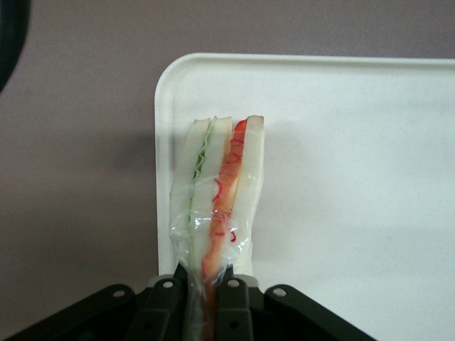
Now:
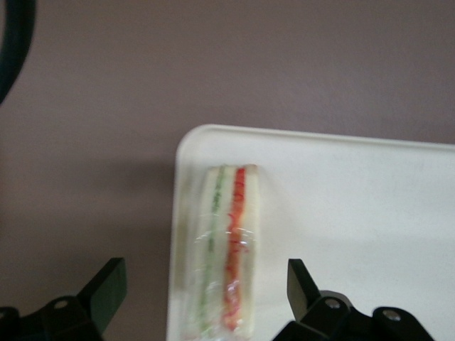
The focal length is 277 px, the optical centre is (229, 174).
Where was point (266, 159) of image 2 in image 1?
[270, 98]
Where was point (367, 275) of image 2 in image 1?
[402, 243]
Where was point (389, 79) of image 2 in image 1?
out of view
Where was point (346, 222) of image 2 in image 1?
[377, 176]
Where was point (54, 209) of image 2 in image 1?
[13, 177]
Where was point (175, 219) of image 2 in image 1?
[158, 181]
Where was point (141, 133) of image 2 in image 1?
[107, 73]
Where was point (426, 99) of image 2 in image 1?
out of view
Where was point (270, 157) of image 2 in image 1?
[276, 95]
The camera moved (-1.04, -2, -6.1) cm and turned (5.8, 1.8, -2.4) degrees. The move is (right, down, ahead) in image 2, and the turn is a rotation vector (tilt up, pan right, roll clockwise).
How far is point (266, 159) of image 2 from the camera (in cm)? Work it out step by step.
Match in image 1: (270, 98)
Lens distortion: small
Corrected for the turn = (270, 98) rotated by (-5.8, -1.8, 2.4) degrees = (263, 129)
Shift in y = 129 - 159 = -30 px
Pixels from centre = 129 - 174 = -45 px
Depth = (focal length * move down - pixels from centre * move ahead) / shift = (277 * (-2) - (-45) * (-6.1)) / (-30) = (-554 - 274.5) / (-30) = -828.5 / (-30) = 27.6 cm
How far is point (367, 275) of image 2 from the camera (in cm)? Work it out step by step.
Match in image 1: (402, 243)
Lens distortion: small
Corrected for the turn = (402, 243) rotated by (-5.8, -1.8, 2.4) degrees = (392, 279)
Shift in x = 392 - 367 = 25 px
Pixels from centre = 392 - 229 = 163 px
Depth = (focal length * move right - pixels from centre * move ahead) / shift = (277 * (-1.04) - 163 * (-6.1)) / 25 = (-288.08 - (-994.3)) / 25 = 706.22 / 25 = 28.2 cm
